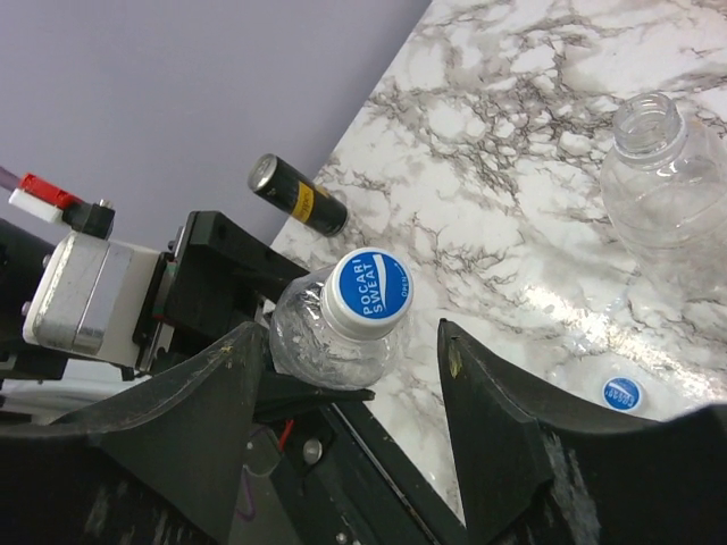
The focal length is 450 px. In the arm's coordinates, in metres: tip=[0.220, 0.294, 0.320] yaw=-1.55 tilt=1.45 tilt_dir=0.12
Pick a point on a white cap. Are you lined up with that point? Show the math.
White cap: at (369, 288)
Spot straight below the gripper: (358, 338)
Offset right in the image ≈ 0.009 m
Offset up in the image ≈ 0.014 m
Image right, in the arm's axes = (cos(yaw), sin(yaw)) = (cos(-1.55), sin(-1.55)) = (0.021, -1.000)
Image up, in the arm's axes = (-sin(yaw), cos(yaw)) = (1.000, 0.021)
Move = offset right · image right + offset up · image up = 0.009 · (0.021, -1.000) + 0.014 · (1.000, 0.021) = (0.014, -0.009) m
Goal = tip + move = (0.220, 0.294) + (0.014, -0.009) = (0.234, 0.285) m
Distance to move = √(0.014² + (-0.009)²) = 0.017 m
Lined up (within 0.02 m)? 0.017 < 0.02, so yes
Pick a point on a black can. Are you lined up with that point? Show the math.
Black can: at (274, 181)
Spot straight below the gripper: (358, 338)
Offset right in the image ≈ -0.256 m
Offset up in the image ≈ 0.327 m
Image right, in the arm's axes = (cos(yaw), sin(yaw)) = (cos(-1.55), sin(-1.55)) = (0.021, -1.000)
Image up, in the arm's axes = (-sin(yaw), cos(yaw)) = (1.000, 0.021)
Move = offset right · image right + offset up · image up = -0.256 · (0.021, -1.000) + 0.327 · (1.000, 0.021) = (0.322, 0.263) m
Goal = tip + move = (0.220, 0.294) + (0.322, 0.263) = (0.542, 0.557) m
Distance to move = √(0.322² + 0.263²) = 0.416 m
Lined up (within 0.02 m)? 0.416 ≥ 0.02, so no
